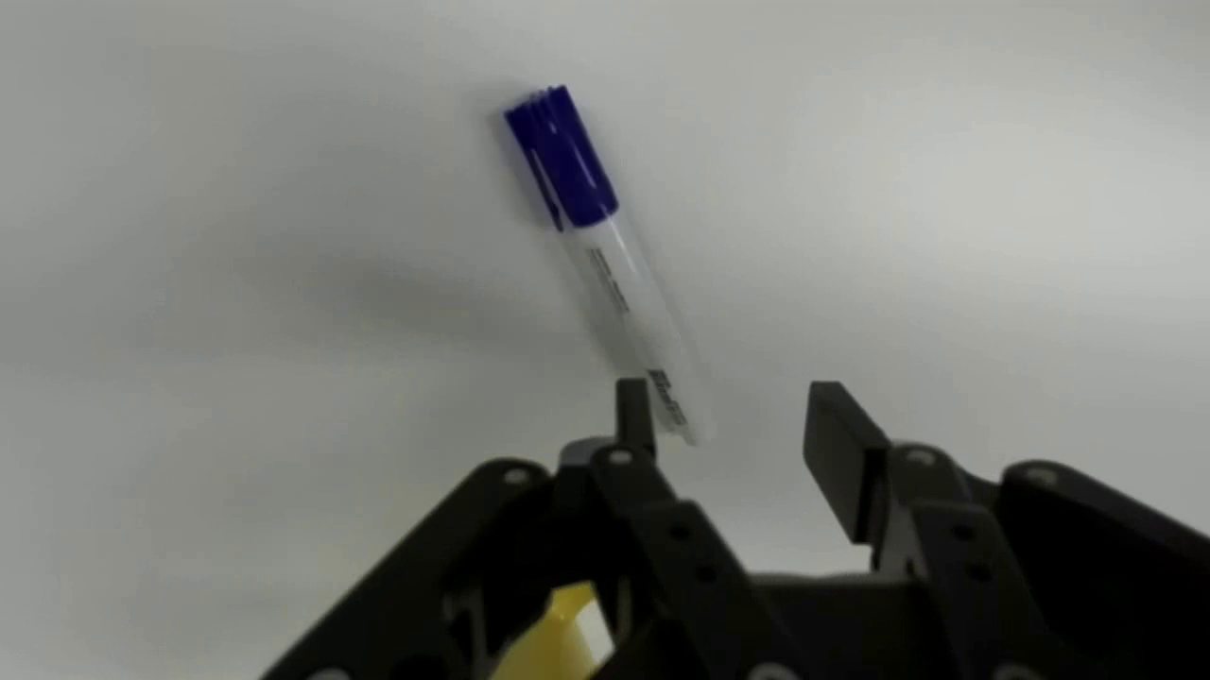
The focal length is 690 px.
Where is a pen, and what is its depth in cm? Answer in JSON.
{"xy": [544, 121], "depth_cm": 19.4}
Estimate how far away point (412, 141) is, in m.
0.196
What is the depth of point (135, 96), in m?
0.173
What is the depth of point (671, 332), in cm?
24.2
